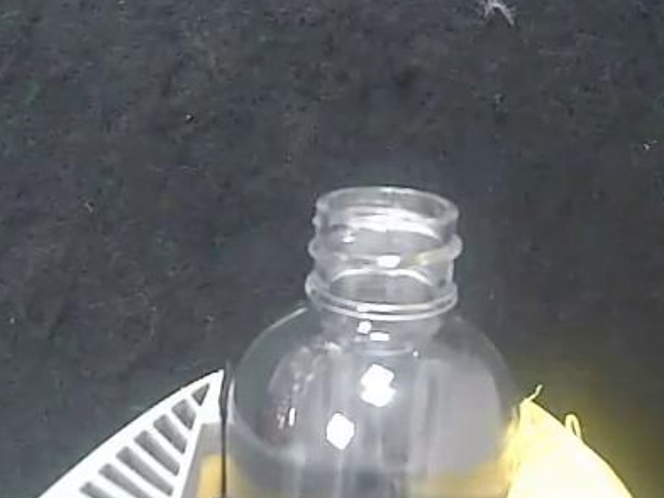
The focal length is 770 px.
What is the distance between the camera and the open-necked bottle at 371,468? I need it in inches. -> 4.1 in
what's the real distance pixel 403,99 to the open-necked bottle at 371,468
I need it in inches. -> 5.8 in
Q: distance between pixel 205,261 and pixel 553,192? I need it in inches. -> 3.9 in
